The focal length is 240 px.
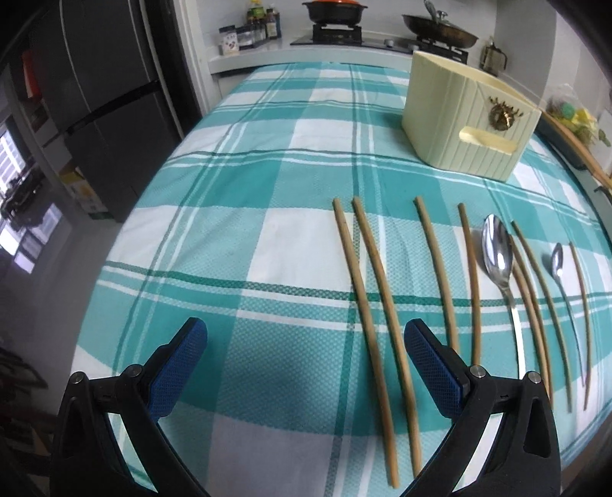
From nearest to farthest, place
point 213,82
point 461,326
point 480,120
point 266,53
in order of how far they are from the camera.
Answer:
point 461,326
point 480,120
point 266,53
point 213,82

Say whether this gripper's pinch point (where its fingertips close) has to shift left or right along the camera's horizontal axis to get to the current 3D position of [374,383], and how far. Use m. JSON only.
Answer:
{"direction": "right", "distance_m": 0.044}

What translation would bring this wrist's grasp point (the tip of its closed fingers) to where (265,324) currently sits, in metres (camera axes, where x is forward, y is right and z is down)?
(0.023, -0.026, 0.013)

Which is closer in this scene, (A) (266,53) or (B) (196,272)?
(B) (196,272)

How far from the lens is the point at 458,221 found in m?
0.195

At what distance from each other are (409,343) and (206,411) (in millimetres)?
131

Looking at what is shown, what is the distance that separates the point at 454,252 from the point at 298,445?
19.1 centimetres

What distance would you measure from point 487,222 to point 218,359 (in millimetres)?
244

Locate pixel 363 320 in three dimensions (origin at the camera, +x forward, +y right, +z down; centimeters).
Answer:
(15.0, 4.0, 4.5)

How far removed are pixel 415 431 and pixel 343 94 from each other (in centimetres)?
48.4

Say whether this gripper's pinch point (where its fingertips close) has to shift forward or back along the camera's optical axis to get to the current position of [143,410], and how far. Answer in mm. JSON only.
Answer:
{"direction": "back", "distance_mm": 85}

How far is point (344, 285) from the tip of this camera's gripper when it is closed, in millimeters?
48

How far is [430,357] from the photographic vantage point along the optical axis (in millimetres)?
80

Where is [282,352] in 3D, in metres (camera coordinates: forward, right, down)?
(0.143, -0.014, 0.064)

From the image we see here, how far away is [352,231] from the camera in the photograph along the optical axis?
19.2cm

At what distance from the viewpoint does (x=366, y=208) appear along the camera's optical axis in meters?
0.205

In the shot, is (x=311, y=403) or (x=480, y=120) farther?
(x=480, y=120)

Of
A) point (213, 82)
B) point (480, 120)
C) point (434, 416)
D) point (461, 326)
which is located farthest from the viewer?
point (213, 82)

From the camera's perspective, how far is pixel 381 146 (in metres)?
0.260

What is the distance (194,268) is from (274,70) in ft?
1.934

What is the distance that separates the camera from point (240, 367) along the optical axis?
0.451ft

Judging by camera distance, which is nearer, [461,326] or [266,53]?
[461,326]

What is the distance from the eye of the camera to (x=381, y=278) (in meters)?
0.164

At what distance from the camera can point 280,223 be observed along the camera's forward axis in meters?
0.200

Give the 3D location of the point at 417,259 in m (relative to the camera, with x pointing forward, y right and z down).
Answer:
(0.174, 0.090, 0.005)

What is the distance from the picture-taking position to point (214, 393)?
12.7 centimetres

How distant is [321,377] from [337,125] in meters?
0.300
